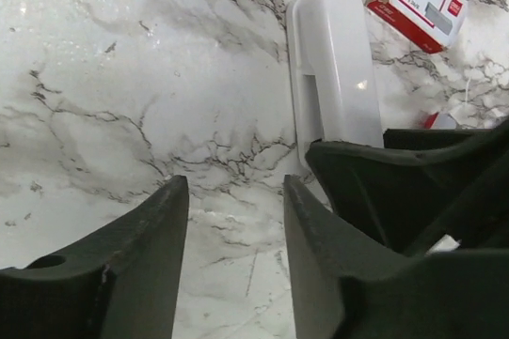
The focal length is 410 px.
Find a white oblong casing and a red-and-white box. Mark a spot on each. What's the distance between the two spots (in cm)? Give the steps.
White oblong casing: at (332, 80), depth ≈ 20.6 cm
Red-and-white box: at (413, 0), depth ≈ 25.5 cm
Offset across the image ≈ 8.3 cm
Depth offset = 25.5 - 20.6 = 4.9 cm
Straight-line distance = sqrt(offset across the image^2 + depth offset^2) = sqrt(8.3^2 + 4.9^2) = 9.6 cm
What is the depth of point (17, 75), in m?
0.180
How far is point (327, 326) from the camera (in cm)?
6.2
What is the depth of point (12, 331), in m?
0.043
